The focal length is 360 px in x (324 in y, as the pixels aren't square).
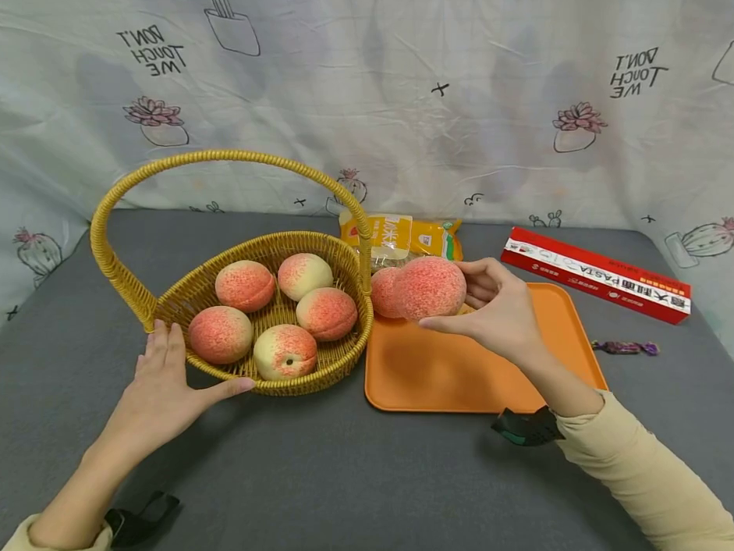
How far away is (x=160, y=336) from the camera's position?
15.94 inches

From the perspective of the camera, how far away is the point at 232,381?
367mm

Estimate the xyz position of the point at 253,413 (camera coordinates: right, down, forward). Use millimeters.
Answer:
(-135, 182, 442)

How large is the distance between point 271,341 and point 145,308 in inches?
5.44

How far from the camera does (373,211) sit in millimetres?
647

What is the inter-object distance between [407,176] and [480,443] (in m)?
0.449

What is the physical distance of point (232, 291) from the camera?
47.0cm

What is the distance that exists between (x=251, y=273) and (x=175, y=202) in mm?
322

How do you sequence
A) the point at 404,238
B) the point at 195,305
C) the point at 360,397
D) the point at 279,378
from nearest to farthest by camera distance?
1. the point at 279,378
2. the point at 360,397
3. the point at 195,305
4. the point at 404,238

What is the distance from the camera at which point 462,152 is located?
1.828 ft

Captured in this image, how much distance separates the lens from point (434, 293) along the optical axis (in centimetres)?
32.7

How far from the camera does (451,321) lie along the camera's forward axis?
32.2 centimetres

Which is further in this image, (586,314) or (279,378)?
(586,314)

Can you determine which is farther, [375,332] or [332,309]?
[375,332]

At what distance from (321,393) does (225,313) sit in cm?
15.8

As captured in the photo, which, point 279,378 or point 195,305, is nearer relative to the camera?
point 279,378

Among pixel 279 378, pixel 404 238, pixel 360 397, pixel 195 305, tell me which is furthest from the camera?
pixel 404 238

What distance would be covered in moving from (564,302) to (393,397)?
12.20 inches

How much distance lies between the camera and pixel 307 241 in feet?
1.774

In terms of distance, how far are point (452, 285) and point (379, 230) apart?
0.916 feet

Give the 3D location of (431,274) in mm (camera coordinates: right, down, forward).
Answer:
(59, -2, 332)

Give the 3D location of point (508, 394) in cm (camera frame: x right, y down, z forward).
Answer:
(17.7, 16.5, 44.5)

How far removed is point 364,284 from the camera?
1.427 feet
